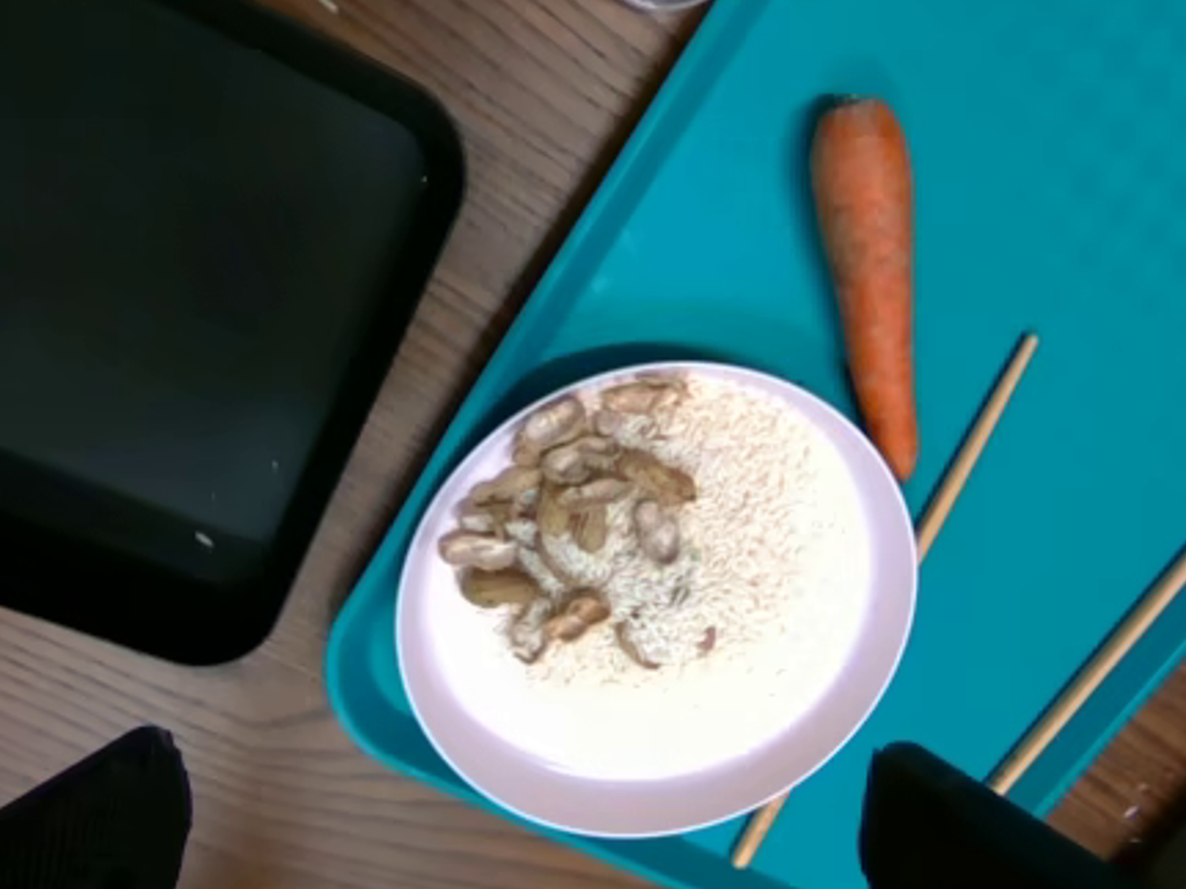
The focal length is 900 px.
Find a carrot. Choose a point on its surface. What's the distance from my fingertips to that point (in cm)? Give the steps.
Where the fingertips would meet: pixel (519, 775), depth ≈ 9.5 cm
Carrot: pixel (859, 138), depth ≈ 26.5 cm
Forward = object depth − fingertip depth = 26.5 − 9.5 = 17.0 cm
Right of the fingertips ≈ 10.0 cm
Down from the fingertips ≈ -12.9 cm
Straight-line distance = √(forward² + right² + down²) = √(17.0² + 10.0² + (-12.9)²) = 23.6 cm
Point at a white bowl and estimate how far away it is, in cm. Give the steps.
Pixel: (595, 802)
Opposite edges: (400, 600), (912, 600)
Apparent span = 912 − 400 = 512 px
Actual span ≈ 18.3 cm
Distance from the camera = focal length × actual span ÷ apparent span = 900 × 18.3 ÷ 512 = 32.2 cm
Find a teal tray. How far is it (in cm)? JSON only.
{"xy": [1151, 103], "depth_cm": 29.5}
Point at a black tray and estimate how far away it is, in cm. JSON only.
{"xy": [50, 207], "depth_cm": 26.5}
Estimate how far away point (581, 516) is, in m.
0.301
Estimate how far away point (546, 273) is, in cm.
27.9
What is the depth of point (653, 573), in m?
0.310
